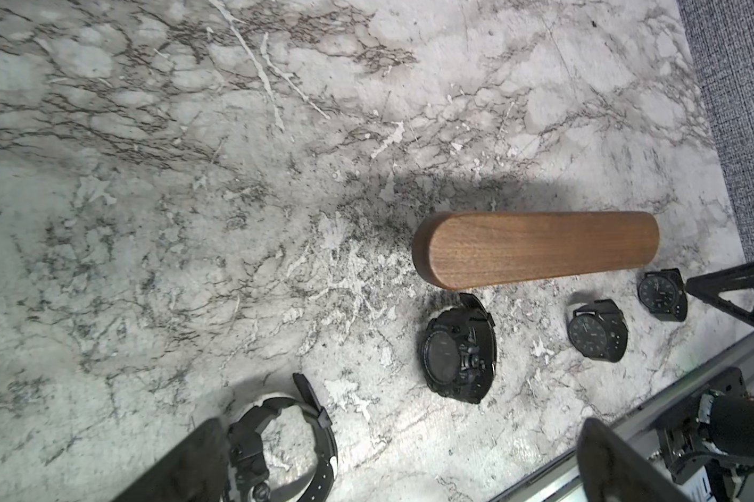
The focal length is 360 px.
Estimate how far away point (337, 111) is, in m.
0.298
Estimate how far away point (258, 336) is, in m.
0.247
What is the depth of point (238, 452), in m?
0.197
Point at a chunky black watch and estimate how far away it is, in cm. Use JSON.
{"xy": [662, 285], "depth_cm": 41.7}
